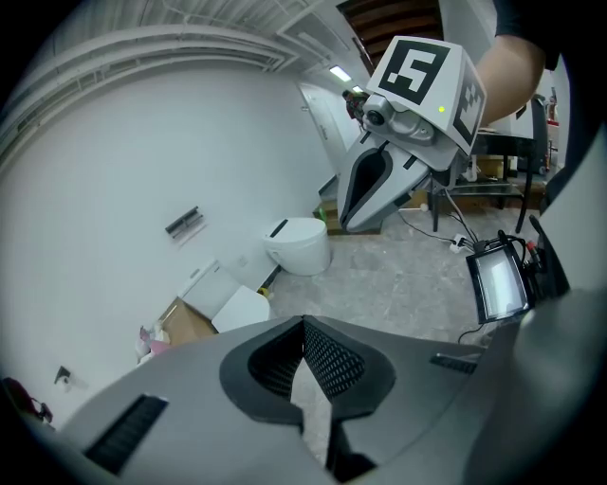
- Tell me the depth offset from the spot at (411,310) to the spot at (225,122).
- around 30 cm
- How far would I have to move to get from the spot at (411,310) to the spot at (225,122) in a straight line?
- around 231 cm
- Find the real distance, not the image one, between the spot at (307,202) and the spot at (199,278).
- around 174 cm
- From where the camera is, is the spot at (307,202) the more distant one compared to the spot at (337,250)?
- yes
